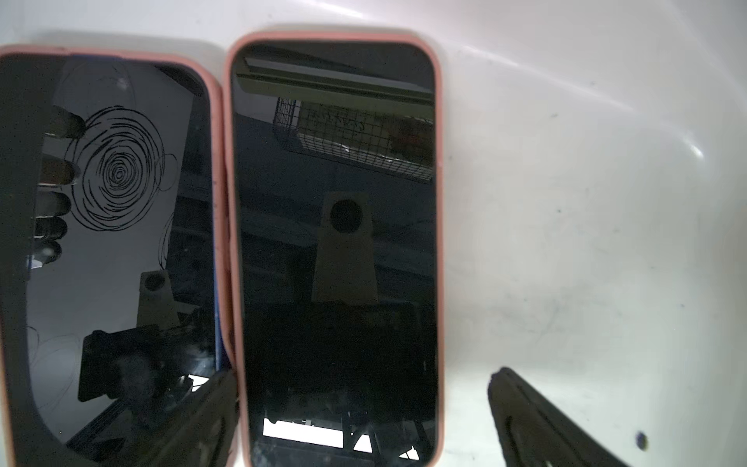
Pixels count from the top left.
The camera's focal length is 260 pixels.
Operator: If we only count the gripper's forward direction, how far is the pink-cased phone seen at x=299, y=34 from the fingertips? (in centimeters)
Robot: approx. 4.9 cm
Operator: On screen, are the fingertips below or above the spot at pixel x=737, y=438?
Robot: above
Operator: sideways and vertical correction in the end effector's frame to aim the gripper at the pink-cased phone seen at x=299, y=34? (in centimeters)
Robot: 2.5 cm to the left, 10.5 cm up
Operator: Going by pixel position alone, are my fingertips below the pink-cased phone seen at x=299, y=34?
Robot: yes
